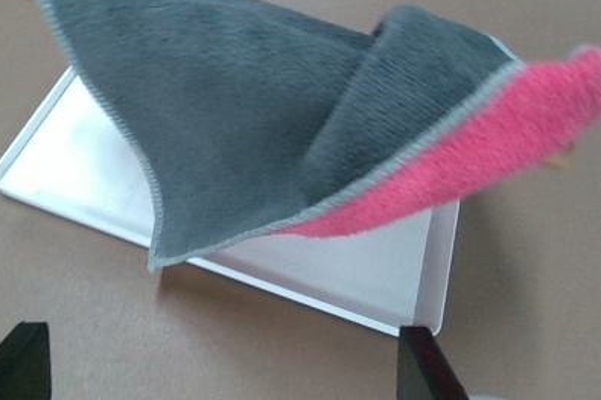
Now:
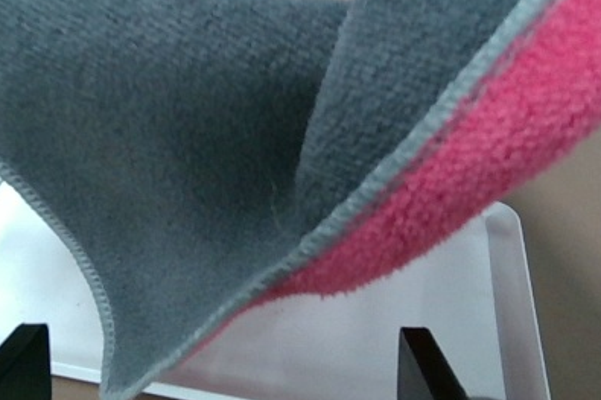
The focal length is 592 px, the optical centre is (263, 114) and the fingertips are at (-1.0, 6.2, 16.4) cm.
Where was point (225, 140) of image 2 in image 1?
[262, 123]
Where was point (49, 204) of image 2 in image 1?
[133, 132]
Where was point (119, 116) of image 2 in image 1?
[196, 97]
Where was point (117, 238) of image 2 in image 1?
[175, 160]
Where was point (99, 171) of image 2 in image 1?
[173, 120]
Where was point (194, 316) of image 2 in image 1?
[220, 221]
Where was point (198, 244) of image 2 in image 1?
[230, 175]
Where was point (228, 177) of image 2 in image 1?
[260, 142]
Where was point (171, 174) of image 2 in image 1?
[222, 133]
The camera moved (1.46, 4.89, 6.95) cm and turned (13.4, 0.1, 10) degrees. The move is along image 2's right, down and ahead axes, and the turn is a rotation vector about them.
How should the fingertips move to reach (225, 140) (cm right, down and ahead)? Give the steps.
Match in image 1: (262, 123)
Lens distortion: small
With the camera's turn undone = (262, 123) rotated by (-13.4, -0.1, -10) degrees = (275, 264)
Parallax in y = 264 - 140 = 124 px
Pixels from centre = 264 - 114 = 150 px
Depth = (focal length · move down - pixels from centre · move ahead) / parallax = (592 · 4.89 - 150 · 6.95) / 124 = (2894.88 - 1042.5) / 124 = 1852.38 / 124 = 14.9 cm
Right of the camera = (x - centre x) · depth / focal length = (225 - 263) · 14.9 / 592 = -1.0 cm
Down from the camera = (y - centre y) · depth / focal length = (140 - 114) · 14.9 / 592 = 0.7 cm
Offset = (right, down, depth) - fingertips = (-1.0, 0.7, 14.9) - (-1.0, 6.2, 16.4) = (0.0, -5.5, -1.5) cm
Is that point where the fingertips would close? no
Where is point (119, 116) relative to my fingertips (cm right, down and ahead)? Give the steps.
Match in image 1: (196, 97)
Lens distortion: small
With the camera's turn undone = (196, 97) rotated by (-13.4, -0.1, -10) degrees = (204, 249)
Parallax in y = 249 - 116 = 133 px
Pixels from centre = 249 - 114 = 135 px
Depth = (focal length · move down - pixels from centre · move ahead) / parallax = (592 · 4.89 - 135 · 6.95) / 133 = (2894.88 - 938.25) / 133 = 1956.63 / 133 = 14.7 cm
Right of the camera = (x - centre x) · depth / focal length = (119 - 263) · 14.7 / 592 = -3.6 cm
Down from the camera = (y - centre y) · depth / focal length = (116 - 114) · 14.7 / 592 = 0.0 cm
Offset = (right, down, depth) - fingertips = (-3.6, 0.0, 14.7) - (-1.0, 6.2, 16.4) = (-2.6, -6.2, -1.7) cm
Is that point where the fingertips would close? no
